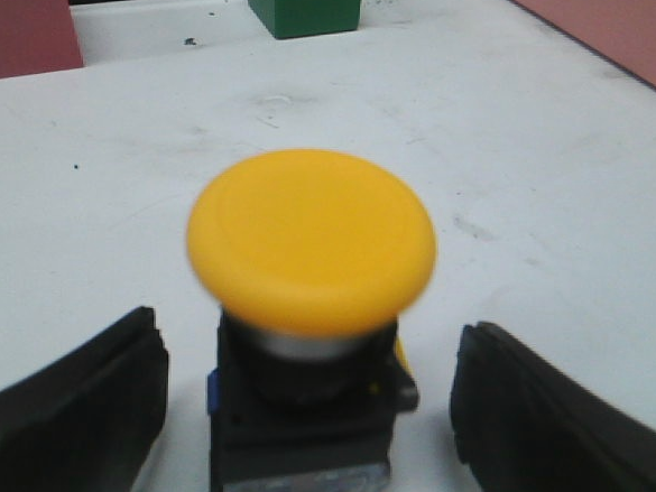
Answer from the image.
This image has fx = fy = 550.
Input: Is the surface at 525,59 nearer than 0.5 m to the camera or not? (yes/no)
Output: Yes
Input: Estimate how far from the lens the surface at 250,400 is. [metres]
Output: 0.101
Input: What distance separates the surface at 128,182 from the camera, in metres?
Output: 0.195
